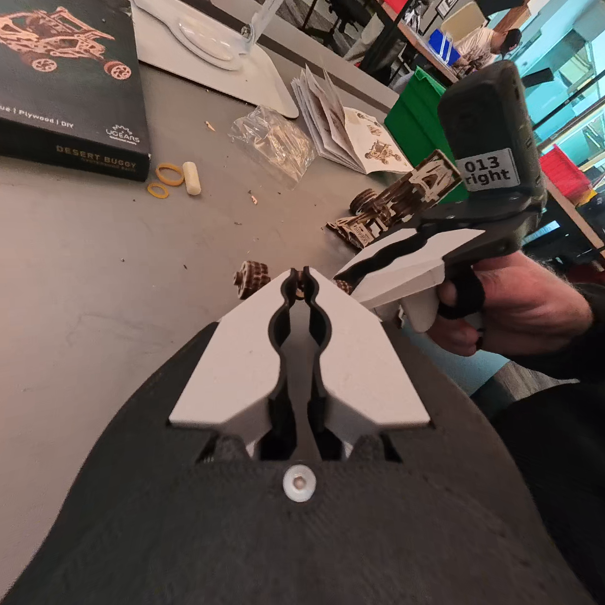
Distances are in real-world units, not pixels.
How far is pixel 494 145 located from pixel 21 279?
0.285 metres

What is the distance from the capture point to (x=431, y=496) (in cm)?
4.8

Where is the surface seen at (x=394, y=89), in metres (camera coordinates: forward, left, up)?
(2.853, -0.998, 2.306)

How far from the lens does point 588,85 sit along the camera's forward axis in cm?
244.7

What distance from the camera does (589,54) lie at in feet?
14.125

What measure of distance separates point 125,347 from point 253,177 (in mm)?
188

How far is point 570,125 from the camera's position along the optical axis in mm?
4566

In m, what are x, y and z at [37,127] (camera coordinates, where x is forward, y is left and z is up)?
(0.138, 0.140, 0.092)

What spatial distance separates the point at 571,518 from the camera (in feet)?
0.499

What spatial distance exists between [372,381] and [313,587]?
0.043 meters

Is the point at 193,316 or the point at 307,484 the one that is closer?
the point at 307,484

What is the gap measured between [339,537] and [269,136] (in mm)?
312

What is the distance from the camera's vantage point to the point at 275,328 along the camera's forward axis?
9.5 centimetres

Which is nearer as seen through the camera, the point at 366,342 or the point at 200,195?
the point at 366,342

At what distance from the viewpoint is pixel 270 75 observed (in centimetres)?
37.1

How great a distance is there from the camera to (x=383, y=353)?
0.270 feet

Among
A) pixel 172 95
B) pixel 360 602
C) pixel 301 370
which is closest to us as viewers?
pixel 360 602

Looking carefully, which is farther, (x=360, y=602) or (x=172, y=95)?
(x=172, y=95)

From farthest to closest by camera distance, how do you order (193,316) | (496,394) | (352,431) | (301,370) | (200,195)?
(496,394), (200,195), (301,370), (193,316), (352,431)

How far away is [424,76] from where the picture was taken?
505 millimetres

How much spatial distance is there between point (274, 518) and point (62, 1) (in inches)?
13.04

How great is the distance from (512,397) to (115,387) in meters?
0.389

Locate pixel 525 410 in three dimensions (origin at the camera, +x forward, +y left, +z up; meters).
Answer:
(0.227, -0.188, -0.091)
